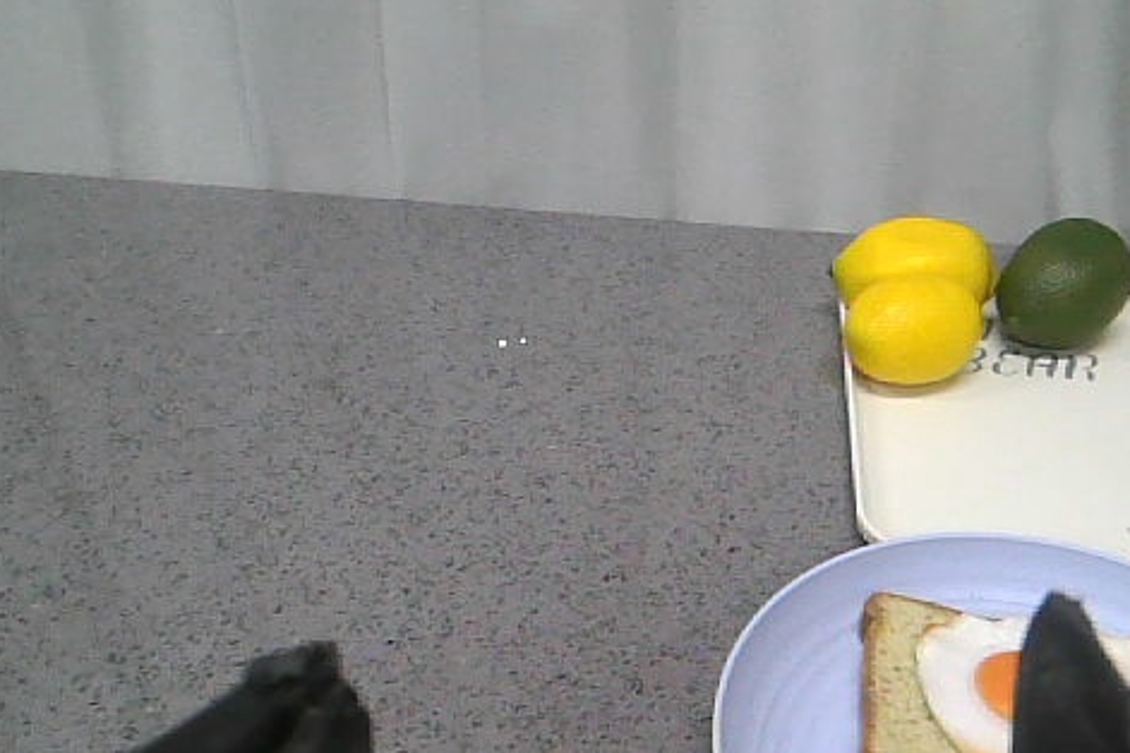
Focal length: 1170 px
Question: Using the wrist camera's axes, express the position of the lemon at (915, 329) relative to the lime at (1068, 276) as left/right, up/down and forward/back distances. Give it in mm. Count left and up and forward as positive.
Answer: [87, -32, -37]

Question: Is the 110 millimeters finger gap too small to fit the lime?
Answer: no

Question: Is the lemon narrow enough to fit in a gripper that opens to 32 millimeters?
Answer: no

